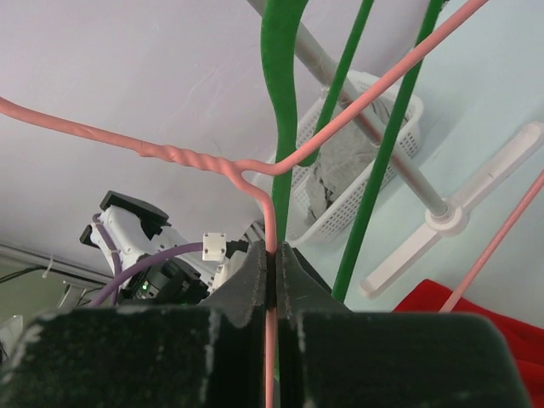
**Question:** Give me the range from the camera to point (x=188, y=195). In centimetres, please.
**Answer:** 79.3 centimetres

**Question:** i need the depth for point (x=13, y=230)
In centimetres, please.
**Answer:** 66.3 centimetres

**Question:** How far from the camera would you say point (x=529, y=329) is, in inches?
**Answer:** 15.8 inches

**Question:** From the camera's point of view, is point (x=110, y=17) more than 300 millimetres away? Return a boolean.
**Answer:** true

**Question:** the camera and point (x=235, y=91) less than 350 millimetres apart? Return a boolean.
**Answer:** false

